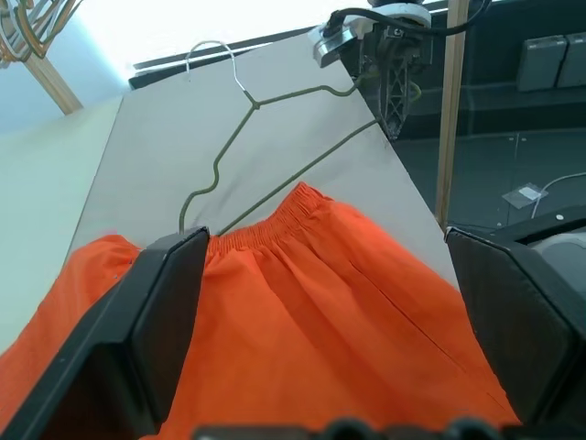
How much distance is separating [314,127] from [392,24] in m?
0.14

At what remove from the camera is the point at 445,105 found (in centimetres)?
76.0

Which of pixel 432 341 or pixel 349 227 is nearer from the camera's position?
pixel 432 341

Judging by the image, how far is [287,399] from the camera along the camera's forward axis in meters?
0.22

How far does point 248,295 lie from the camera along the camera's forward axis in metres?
0.27

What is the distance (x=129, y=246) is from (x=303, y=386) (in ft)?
0.70

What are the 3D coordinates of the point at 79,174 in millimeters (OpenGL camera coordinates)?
(-314, 66, -534)

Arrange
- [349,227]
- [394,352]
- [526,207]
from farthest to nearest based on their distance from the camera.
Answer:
[526,207] → [349,227] → [394,352]

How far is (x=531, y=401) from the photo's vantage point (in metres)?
0.07

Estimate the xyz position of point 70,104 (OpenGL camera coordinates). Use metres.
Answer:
(-0.445, 0.232, -0.725)

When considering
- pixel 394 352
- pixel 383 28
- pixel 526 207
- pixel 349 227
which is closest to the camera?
pixel 394 352

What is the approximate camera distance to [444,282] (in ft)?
0.81

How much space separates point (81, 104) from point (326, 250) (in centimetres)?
71.0

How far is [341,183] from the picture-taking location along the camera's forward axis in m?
0.38

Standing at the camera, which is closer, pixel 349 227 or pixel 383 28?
pixel 349 227

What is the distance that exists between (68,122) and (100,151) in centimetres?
18.7

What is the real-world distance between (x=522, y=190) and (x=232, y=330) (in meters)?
1.32

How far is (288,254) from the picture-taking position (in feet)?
0.98

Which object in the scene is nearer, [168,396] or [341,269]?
[168,396]

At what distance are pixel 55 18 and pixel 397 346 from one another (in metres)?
0.72

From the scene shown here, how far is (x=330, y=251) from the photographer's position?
0.29 metres

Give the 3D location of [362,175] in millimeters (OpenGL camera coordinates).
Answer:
(73, 46, -377)

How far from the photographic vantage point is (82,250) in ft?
1.06
